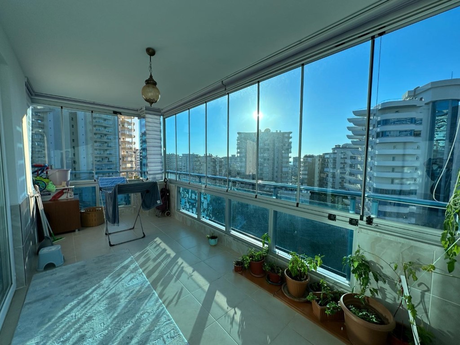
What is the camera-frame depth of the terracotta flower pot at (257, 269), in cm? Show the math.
Edge pixels: (256, 261), (256, 276)
Physical size across the view ~ 22.5 cm
Size in the image = 276 - 261 = 15 px
Focal length ~ 190 px
Depth = focal length * physical size / size in the image = 190 * 22.5 / 15 = 285.0 cm
